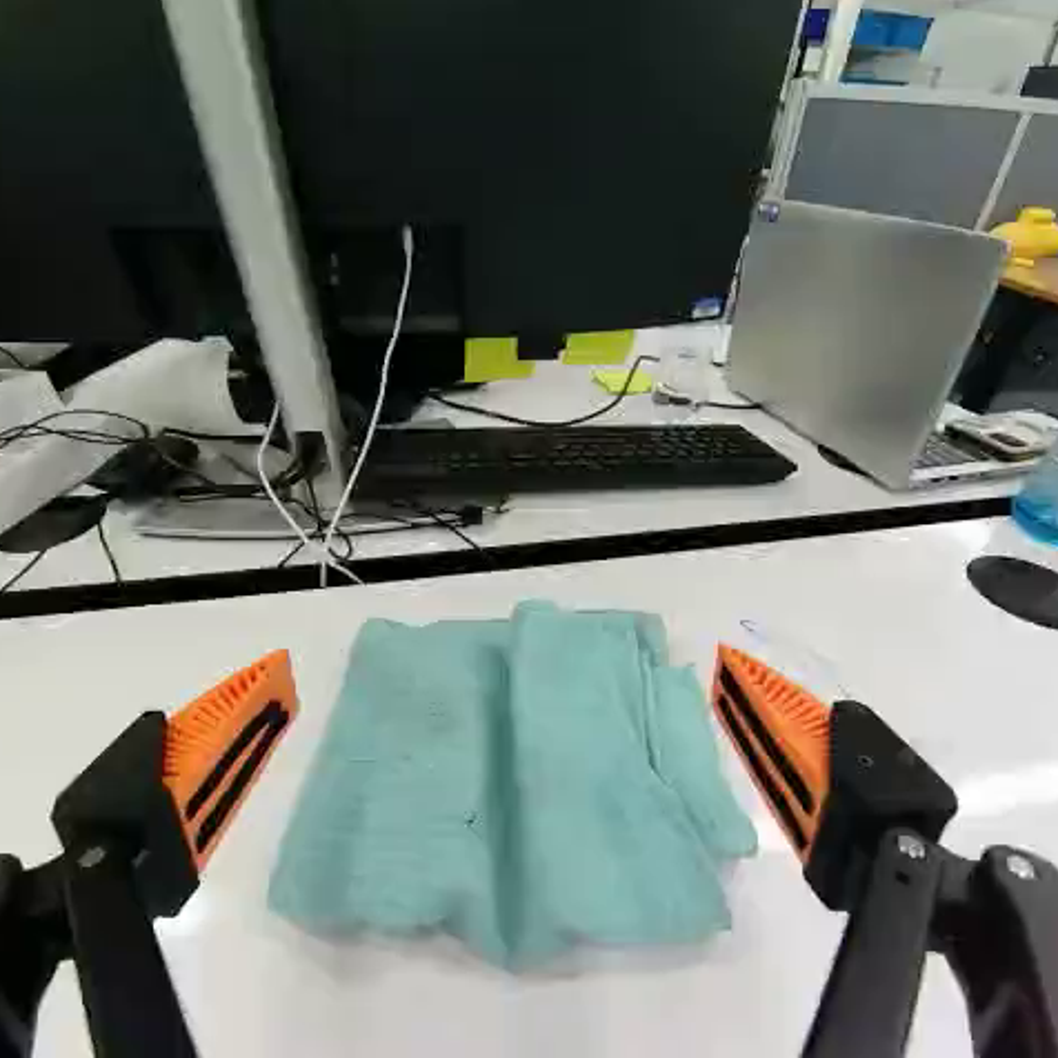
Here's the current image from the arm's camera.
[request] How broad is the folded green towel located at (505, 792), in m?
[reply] About 0.234 m
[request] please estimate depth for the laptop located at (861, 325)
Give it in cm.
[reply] About 52.5 cm
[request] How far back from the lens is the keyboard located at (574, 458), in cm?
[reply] About 52.6 cm
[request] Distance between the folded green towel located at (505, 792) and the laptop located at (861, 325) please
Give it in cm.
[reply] About 55.8 cm
